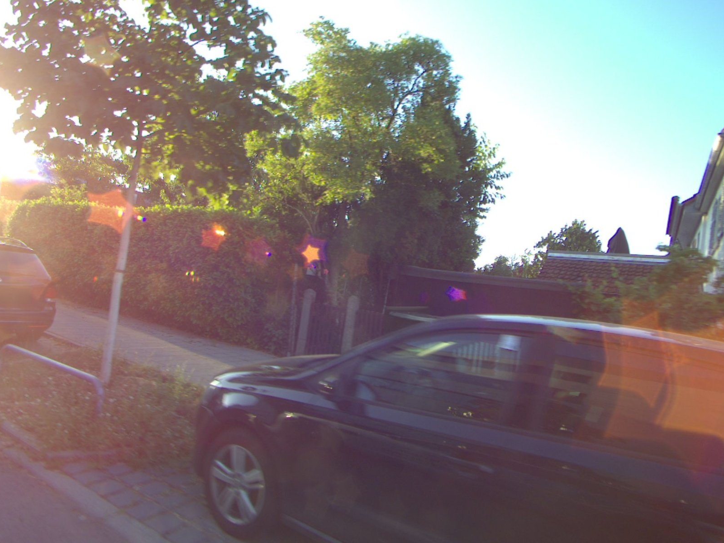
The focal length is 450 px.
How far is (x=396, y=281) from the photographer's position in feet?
35.2

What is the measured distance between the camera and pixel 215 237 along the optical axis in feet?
29.0

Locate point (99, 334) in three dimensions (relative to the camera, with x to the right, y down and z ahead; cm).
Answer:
(-479, 110, 811)

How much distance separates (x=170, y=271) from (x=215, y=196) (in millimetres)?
5337

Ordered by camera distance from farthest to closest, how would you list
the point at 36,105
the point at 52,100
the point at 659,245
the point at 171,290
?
1. the point at 171,290
2. the point at 659,245
3. the point at 36,105
4. the point at 52,100

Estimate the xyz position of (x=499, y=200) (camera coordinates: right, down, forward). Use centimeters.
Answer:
(402, -201, 1315)

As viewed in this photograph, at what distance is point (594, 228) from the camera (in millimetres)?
35370

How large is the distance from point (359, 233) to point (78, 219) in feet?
26.0

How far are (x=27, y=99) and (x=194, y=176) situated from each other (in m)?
1.67

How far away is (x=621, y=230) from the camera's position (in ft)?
53.4

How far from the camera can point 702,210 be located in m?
14.2

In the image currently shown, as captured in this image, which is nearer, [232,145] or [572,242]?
[232,145]

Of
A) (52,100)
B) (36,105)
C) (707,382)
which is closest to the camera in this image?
(707,382)

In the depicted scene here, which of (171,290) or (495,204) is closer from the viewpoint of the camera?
(171,290)

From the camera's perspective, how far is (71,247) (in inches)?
461

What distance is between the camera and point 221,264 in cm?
859

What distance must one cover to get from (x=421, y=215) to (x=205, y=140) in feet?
20.4

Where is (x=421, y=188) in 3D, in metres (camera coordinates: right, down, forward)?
(1.17, -1.59, 8.91)

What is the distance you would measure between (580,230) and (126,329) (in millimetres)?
35325

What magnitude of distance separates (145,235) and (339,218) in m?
4.40

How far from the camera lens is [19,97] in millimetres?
4296

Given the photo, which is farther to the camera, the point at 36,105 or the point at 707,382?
the point at 36,105

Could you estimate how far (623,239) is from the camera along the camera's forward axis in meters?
16.2
